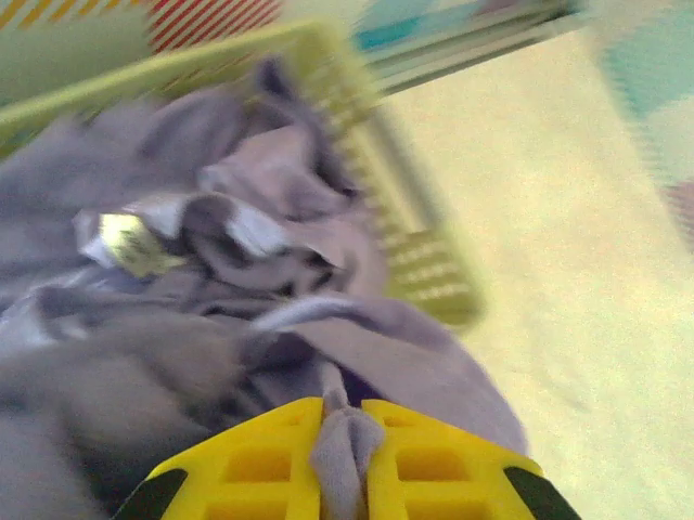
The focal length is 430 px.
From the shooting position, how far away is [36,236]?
0.211 metres

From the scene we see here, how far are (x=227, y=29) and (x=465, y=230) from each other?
0.234 metres

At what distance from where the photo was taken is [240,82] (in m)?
0.256

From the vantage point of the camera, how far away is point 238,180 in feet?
0.781

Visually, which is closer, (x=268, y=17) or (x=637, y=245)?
(x=268, y=17)

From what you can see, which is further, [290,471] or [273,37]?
[273,37]

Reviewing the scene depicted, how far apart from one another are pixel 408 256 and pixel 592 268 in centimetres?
22.5

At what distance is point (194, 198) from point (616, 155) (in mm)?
441

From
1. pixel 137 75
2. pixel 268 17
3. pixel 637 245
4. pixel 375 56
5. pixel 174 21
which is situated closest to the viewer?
pixel 137 75

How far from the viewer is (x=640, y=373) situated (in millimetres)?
409

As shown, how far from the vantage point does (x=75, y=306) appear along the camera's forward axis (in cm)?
19.8

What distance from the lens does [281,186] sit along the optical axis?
0.823ft

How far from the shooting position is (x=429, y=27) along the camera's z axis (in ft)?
1.342

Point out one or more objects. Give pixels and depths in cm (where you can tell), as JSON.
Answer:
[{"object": "small yellowish-white label", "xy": [132, 241], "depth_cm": 21.2}, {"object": "basket", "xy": [428, 255], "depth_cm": 28.4}, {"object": "inside-out t-shirt", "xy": [358, 359]}]

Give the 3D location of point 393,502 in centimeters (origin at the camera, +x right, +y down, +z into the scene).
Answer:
(0.7, 3.2, 5.6)

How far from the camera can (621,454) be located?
38.5cm

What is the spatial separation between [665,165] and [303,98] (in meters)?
0.445

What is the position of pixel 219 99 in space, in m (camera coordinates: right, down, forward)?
(-0.070, -0.095, 0.247)
